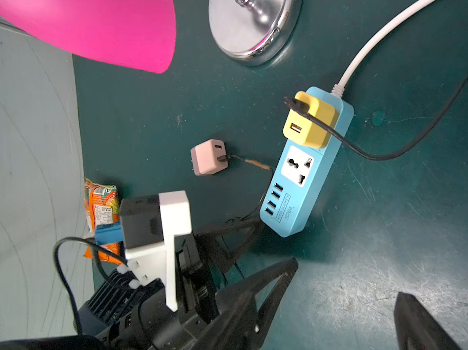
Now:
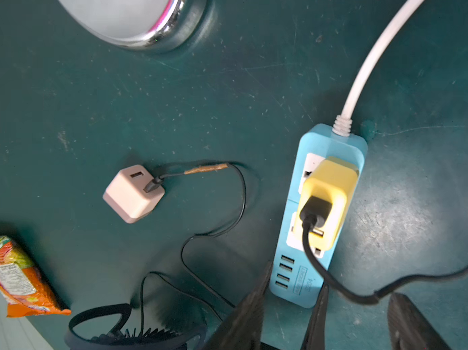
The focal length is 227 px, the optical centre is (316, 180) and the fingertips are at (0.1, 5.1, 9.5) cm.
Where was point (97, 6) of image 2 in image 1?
[231, 36]
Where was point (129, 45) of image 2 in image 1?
[238, 57]
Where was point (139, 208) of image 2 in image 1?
[207, 168]
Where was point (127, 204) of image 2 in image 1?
[202, 162]
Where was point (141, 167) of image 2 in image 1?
[222, 143]
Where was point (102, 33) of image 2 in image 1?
[227, 49]
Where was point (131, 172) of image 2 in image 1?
[215, 143]
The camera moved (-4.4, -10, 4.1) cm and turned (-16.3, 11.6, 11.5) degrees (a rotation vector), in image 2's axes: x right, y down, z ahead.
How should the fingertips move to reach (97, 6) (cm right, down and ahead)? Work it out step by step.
In image 1: (231, 36)
Lens distortion: small, but non-square pixels can throw off triangulation
Depth ≈ 17.4 cm
Right of the camera ≈ -16.9 cm
Down from the camera ≈ -12.4 cm
From the fingertips = (right, down, depth) - fingertips = (-16.9, -12.4, 17.4) - (0.1, 5.1, 9.5) = (-17.0, -17.5, 7.9) cm
Would closing now pinch that exact spot? no
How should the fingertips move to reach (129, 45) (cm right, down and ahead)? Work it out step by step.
In image 1: (238, 57)
Lens distortion: small, but non-square pixels can throw off triangulation
Depth ≈ 18.3 cm
Right of the camera ≈ -15.2 cm
Down from the camera ≈ -10.2 cm
From the fingertips = (right, down, depth) - fingertips = (-15.2, -10.2, 18.3) - (0.1, 5.1, 9.5) = (-15.3, -15.3, 8.8) cm
Would closing now pinch that exact spot? no
